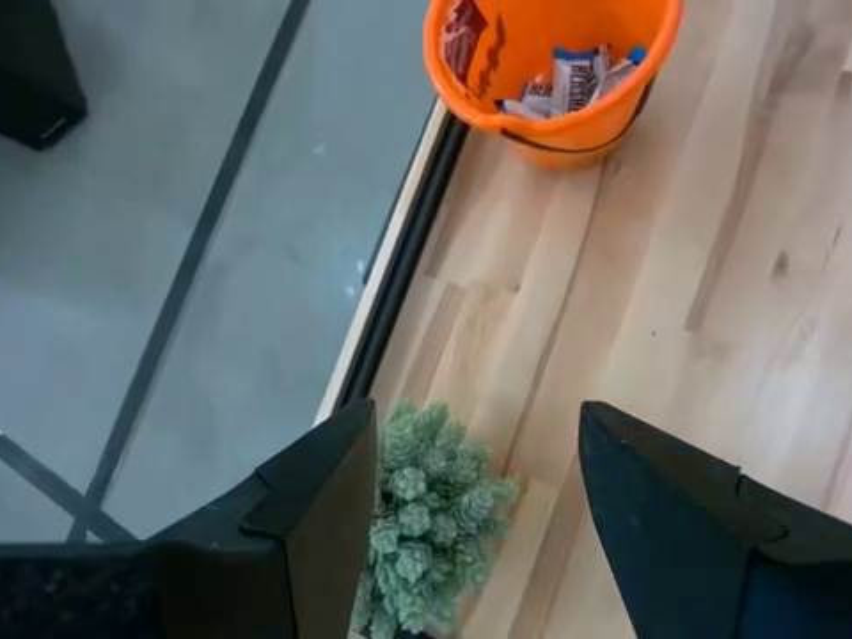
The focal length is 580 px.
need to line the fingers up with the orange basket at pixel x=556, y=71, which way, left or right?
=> right
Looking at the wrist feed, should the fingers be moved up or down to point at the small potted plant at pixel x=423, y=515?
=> down
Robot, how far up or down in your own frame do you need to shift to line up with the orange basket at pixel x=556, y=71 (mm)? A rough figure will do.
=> up: 90
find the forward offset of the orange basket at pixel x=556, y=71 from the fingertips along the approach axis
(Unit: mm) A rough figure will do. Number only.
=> 413
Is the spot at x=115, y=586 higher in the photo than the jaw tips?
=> no
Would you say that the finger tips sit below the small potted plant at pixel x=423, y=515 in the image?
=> no
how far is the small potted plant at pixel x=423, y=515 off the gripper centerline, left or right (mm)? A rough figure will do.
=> left: 13
